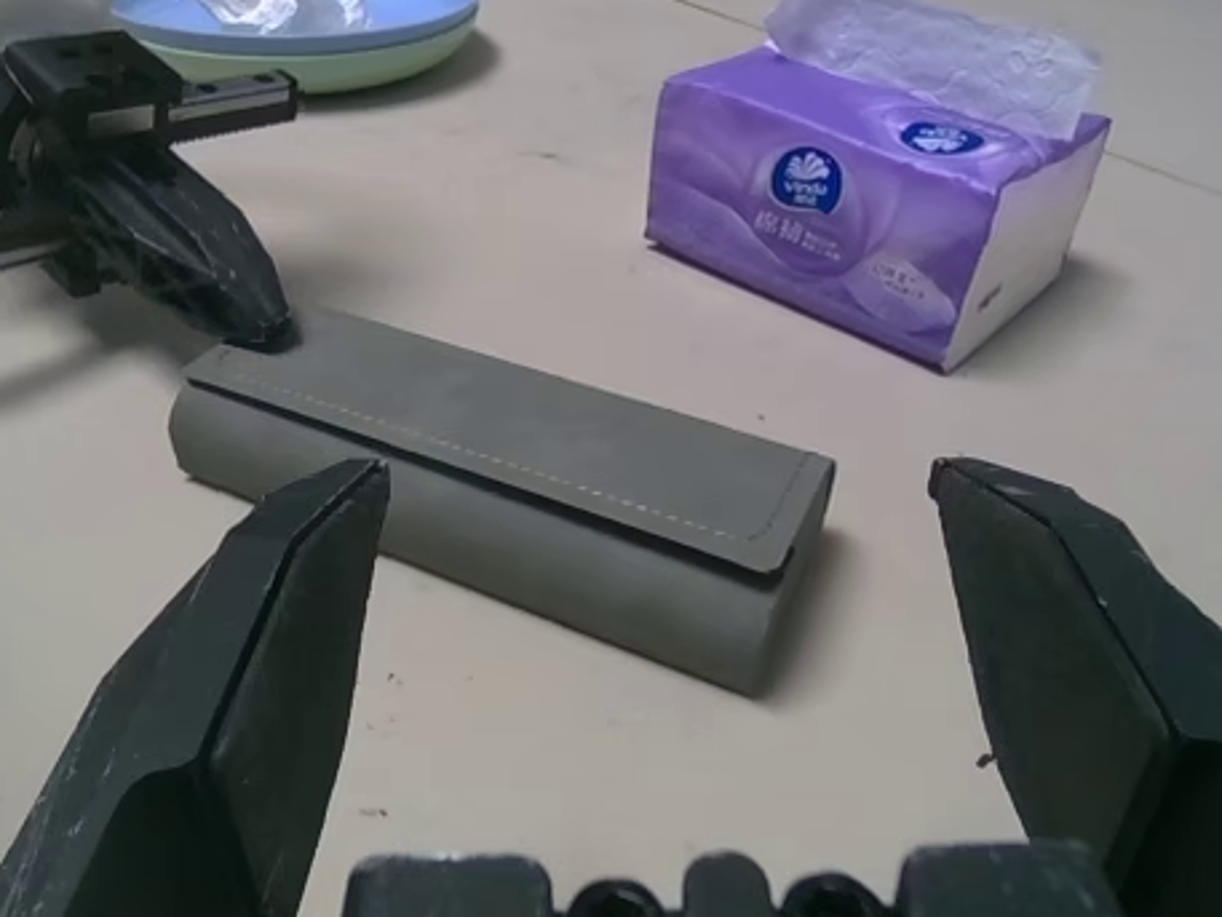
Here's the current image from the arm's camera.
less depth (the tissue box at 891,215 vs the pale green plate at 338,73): the tissue box
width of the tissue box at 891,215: 77mm
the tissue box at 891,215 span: 142mm
